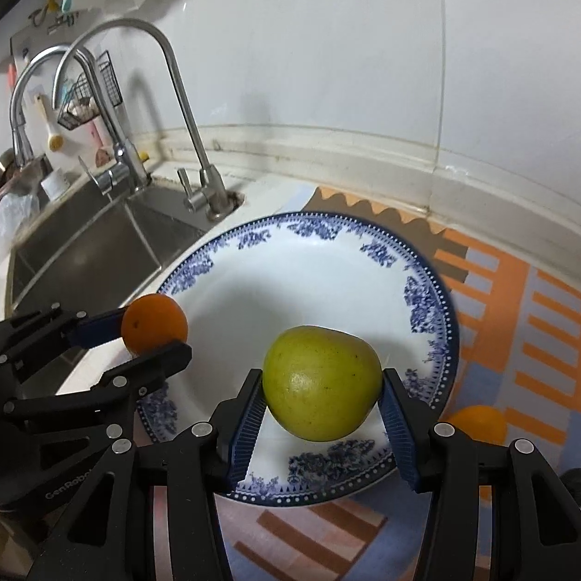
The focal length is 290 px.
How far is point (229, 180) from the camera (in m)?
0.340
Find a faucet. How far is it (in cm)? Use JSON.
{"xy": [214, 190], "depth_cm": 28.7}
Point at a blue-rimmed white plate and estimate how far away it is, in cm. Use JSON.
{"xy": [275, 273], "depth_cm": 21.1}
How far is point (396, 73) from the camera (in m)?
0.177
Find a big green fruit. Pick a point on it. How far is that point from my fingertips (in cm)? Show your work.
Where the fingertips would meet: at (324, 377), depth ≈ 12.9 cm
Big green fruit: at (321, 380), depth ≈ 9.2 cm
Forward = object depth - fingertip depth = 9.2 - 12.9 = -3.7 cm
Right of the fingertips ≈ -0.1 cm
Down from the fingertips ≈ -1.0 cm
Straight-line distance = √(forward² + right² + down²) = √((-3.7)² + (-0.1)² + (-1.0)²) = 3.8 cm
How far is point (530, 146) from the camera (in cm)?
15.5
